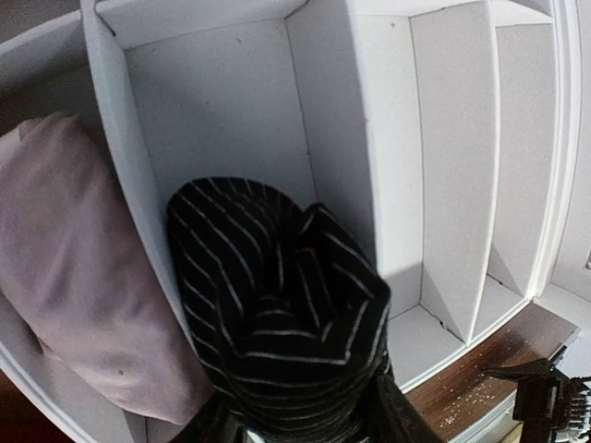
How far to the side of the end effector does the pale pink cloth at [75, 277] lie? Answer in a sentence.
=> Taken left-right from the claw, the pale pink cloth at [75, 277] is located 2.3 in left.
Say the move that gets the fingers lined up with the white organiser box at [221, 101]. Answer in a sentence.
=> To aim the arm at the white organiser box at [221, 101], jog it 1.2 in left and 3.4 in up.
Along the direction of approach, how far does the white organiser box at [221, 101] lie ahead of the tips? Answer in a sentence.
=> The fingertips would come level with the white organiser box at [221, 101] after a forward move of 1.7 in.
